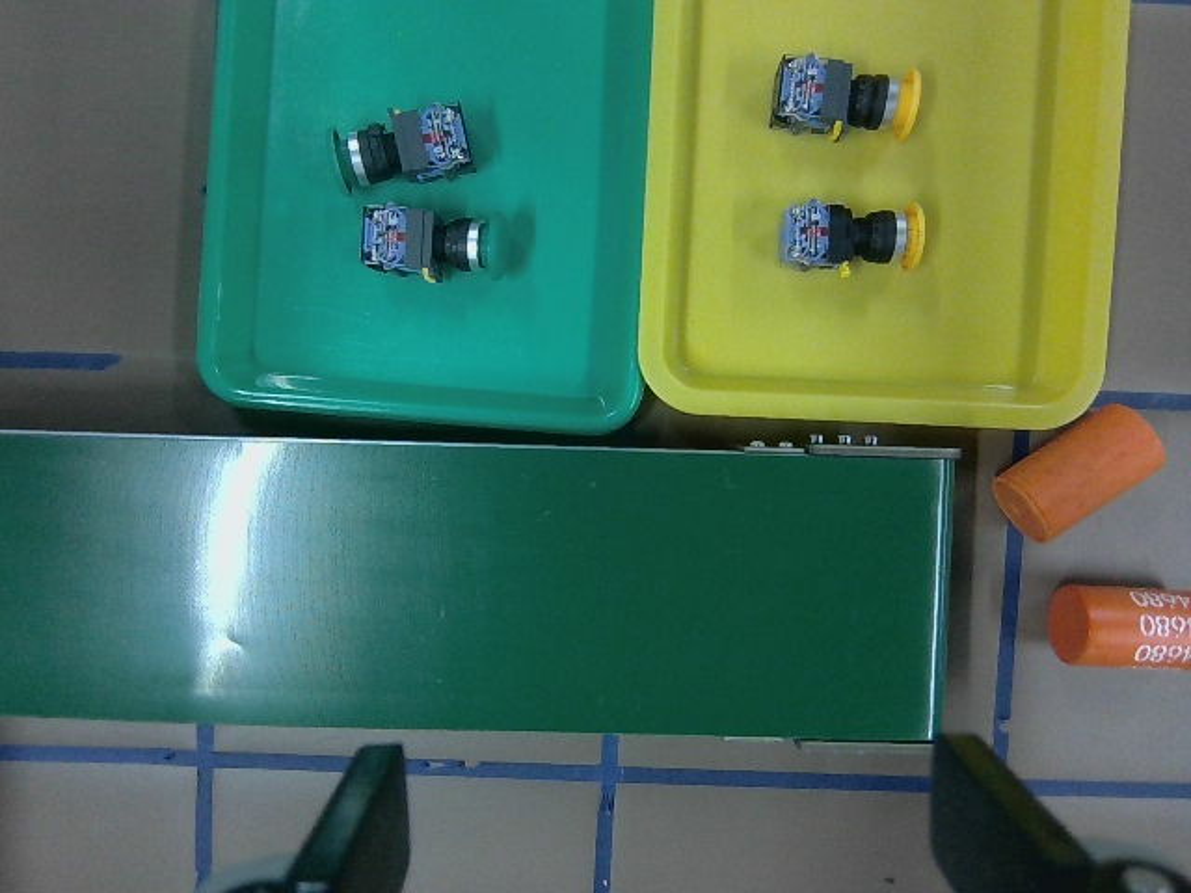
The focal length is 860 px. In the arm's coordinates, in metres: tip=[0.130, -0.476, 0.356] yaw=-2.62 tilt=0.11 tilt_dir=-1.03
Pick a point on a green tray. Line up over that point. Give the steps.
Green tray: at (559, 319)
Where the gripper would land: (626, 565)
Error right in the image ≈ -0.036 m
Error up in the image ≈ 0.140 m
Image right, in the arm's axes = (cos(yaw), sin(yaw)) = (cos(-2.62), sin(-2.62)) = (-0.867, -0.498)
Image up, in the arm's axes = (-sin(yaw), cos(yaw)) = (0.498, -0.867)
Move = error right × image right + error up × image up = -0.036 × (-0.867, -0.498) + 0.140 × (0.498, -0.867) = (0.101, -0.103) m
New position = tip + move = (0.130, -0.476) + (0.101, -0.103) = (0.231, -0.579) m
Distance to move = √(0.101² + (-0.103)²) = 0.144 m
Lined up to begin with (within 0.02 m)? 0.144 ≥ 0.02, so no
